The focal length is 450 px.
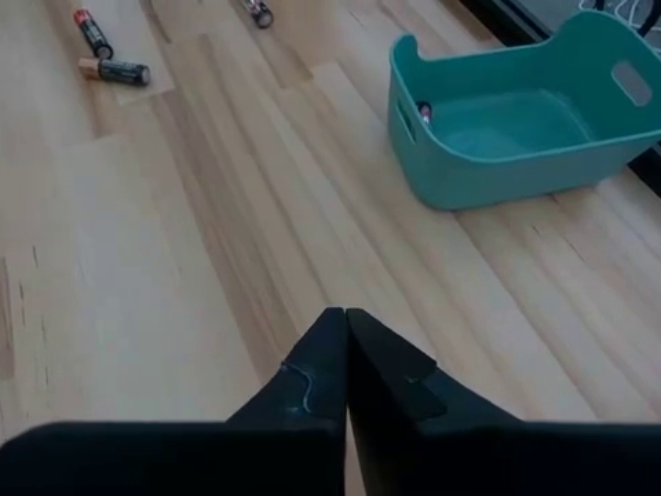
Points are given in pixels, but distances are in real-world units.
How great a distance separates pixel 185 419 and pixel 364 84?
0.823ft

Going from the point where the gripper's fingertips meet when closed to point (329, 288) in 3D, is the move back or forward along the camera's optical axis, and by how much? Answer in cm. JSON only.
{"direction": "forward", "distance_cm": 13.7}

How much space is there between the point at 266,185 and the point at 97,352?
0.441 feet

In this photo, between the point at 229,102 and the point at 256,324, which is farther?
the point at 229,102

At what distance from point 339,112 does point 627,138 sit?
167 millimetres

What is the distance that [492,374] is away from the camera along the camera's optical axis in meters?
0.231

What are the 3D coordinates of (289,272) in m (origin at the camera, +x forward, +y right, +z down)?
(0.249, -0.023, 0.013)

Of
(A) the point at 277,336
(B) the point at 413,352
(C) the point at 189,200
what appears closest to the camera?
(B) the point at 413,352

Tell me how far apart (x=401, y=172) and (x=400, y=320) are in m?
0.099

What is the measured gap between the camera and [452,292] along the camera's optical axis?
0.252 meters

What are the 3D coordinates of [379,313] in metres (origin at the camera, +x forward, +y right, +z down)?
(0.242, 0.026, 0.035)

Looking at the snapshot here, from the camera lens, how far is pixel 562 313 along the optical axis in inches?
9.89

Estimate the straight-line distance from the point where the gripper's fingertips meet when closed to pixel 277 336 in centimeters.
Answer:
12.7

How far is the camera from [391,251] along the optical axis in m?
0.261

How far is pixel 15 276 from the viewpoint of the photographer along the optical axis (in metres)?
0.233

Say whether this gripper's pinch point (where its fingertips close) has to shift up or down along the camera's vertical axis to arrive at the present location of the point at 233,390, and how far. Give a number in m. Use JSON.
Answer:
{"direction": "down", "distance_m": 0.050}

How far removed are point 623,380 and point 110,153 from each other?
0.320 m

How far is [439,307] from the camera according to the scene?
24.7cm

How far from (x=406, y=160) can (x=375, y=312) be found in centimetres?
9.4

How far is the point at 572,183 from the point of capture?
0.911ft

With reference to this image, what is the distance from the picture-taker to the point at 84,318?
0.225m

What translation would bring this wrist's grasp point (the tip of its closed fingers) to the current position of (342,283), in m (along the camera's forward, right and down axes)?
(0.139, 0.004, 0.000)

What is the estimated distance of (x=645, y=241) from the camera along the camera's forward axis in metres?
0.280

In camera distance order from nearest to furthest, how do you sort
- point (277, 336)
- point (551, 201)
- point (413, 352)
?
1. point (413, 352)
2. point (277, 336)
3. point (551, 201)

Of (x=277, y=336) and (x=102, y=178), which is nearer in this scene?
(x=277, y=336)

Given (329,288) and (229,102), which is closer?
(329,288)

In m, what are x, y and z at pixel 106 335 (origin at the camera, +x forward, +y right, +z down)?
(0.222, -0.116, 0.045)
